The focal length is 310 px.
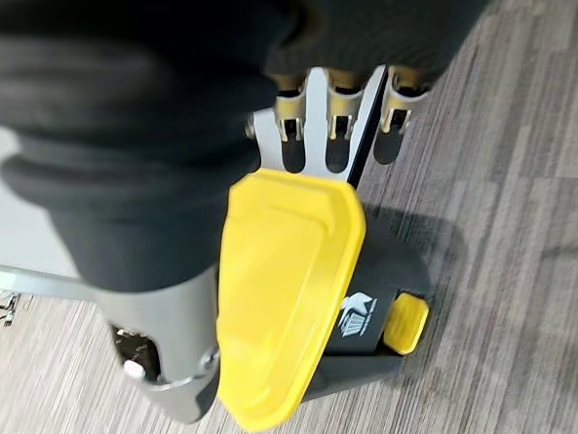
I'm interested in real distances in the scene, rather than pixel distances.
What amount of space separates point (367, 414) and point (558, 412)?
309mm

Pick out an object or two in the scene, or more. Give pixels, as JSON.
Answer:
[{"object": "yellow foot pedal", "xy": [406, 324]}, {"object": "large trash can", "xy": [372, 316]}]

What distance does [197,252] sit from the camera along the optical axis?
0.201 ft

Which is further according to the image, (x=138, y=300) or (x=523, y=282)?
(x=523, y=282)

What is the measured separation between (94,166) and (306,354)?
31.5cm

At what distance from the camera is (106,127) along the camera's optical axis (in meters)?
0.045

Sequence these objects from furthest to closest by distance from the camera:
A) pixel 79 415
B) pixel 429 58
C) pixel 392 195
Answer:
1. pixel 79 415
2. pixel 392 195
3. pixel 429 58

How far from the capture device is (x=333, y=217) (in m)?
0.336

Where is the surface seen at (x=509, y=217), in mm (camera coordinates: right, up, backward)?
(408, -1, -585)

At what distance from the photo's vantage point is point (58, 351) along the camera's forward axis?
5.327 feet

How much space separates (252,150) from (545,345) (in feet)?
2.084

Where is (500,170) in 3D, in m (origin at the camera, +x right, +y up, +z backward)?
(0.413, 0.091, -0.619)

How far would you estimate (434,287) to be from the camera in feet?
2.030

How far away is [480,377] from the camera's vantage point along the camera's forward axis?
52.8cm

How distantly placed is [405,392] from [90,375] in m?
1.408

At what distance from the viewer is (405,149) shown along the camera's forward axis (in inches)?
29.76

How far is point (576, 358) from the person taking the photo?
466 millimetres

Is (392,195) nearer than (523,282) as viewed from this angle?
No
